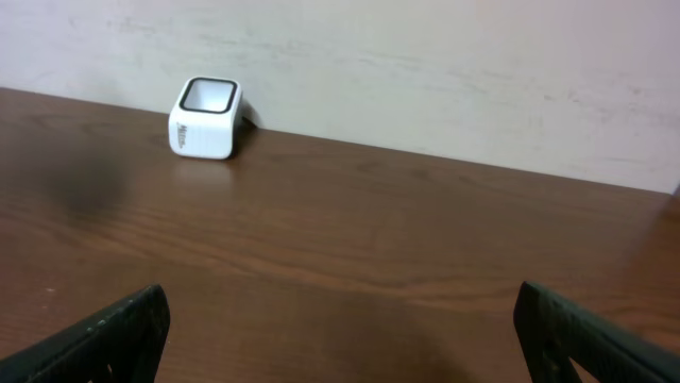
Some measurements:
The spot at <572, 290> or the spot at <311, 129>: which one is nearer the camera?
The spot at <572, 290>.
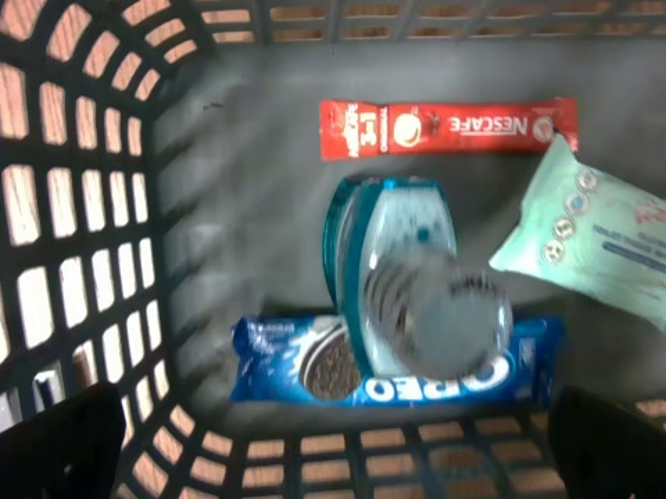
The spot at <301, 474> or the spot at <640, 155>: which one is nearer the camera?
The spot at <301, 474>.
